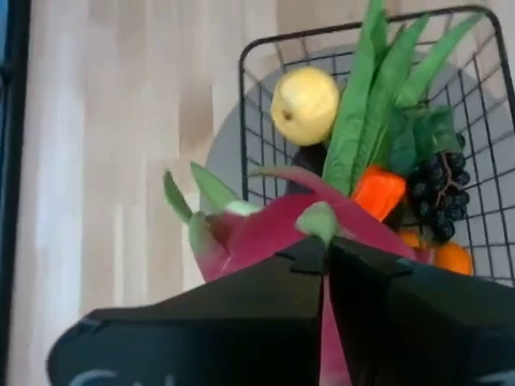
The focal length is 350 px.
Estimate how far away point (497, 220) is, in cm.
37.9
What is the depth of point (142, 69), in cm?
51.1
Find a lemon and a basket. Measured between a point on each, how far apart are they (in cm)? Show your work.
Lemon: at (306, 100), depth ≈ 31.0 cm
Basket: at (499, 228), depth ≈ 37.7 cm
Gap across the image ≈ 24.5 cm
Depth gap = 37.7 − 31.0 = 6.7 cm
Distance = √(gap across the image² + depth gap²) = √(24.5² + 6.7²) = 25.4 cm
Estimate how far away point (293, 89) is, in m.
0.312
